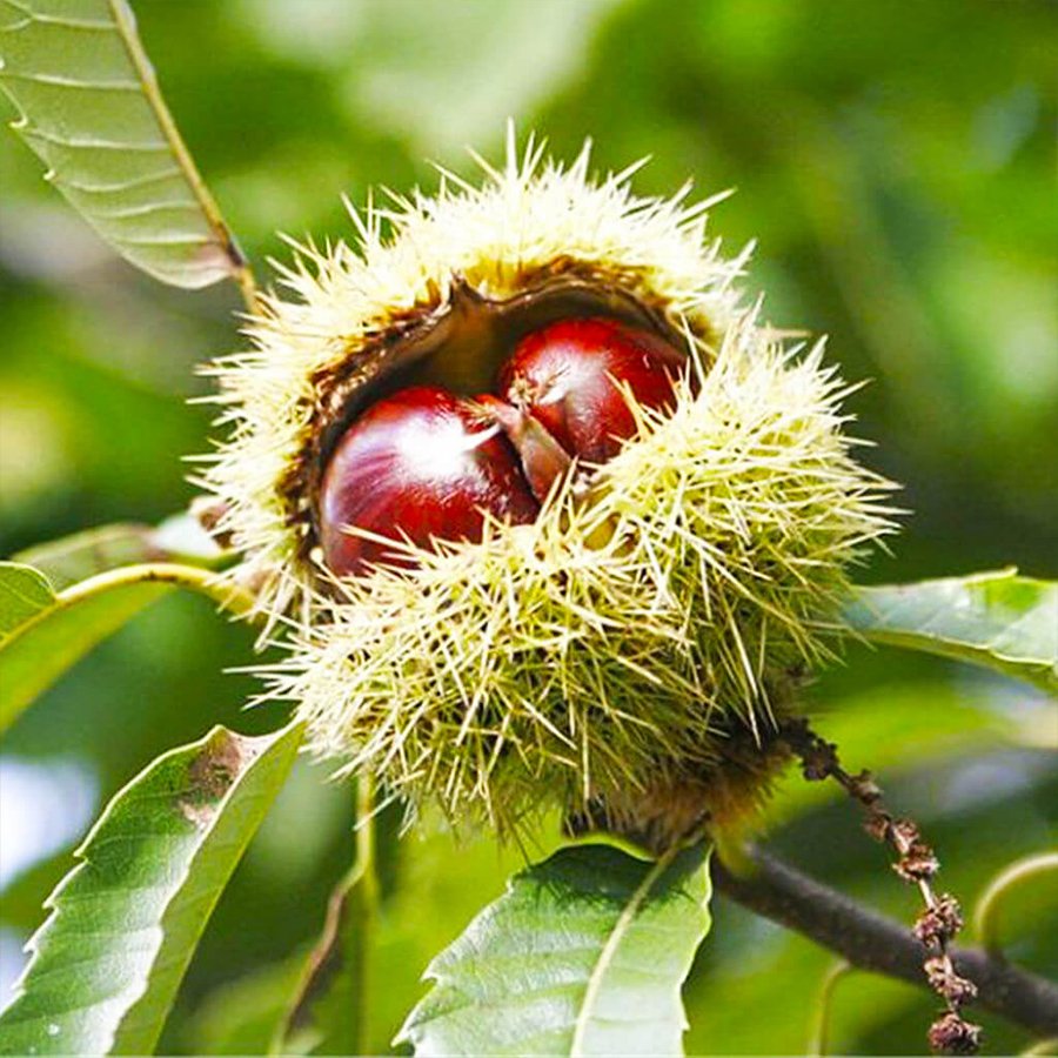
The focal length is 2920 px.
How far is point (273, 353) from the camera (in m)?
0.350
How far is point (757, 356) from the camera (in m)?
0.342
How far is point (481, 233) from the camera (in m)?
0.349
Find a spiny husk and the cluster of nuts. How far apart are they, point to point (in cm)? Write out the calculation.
Spiny husk: at (610, 556), depth ~ 32.4 cm
Cluster of nuts: at (488, 441), depth ~ 33.6 cm
Gap across the image ~ 1.9 cm
Depth gap = 33.6 - 32.4 = 1.2 cm
Total distance = sqrt(gap across the image**2 + depth gap**2) = sqrt(1.9**2 + 1.2**2) = 2.2 cm
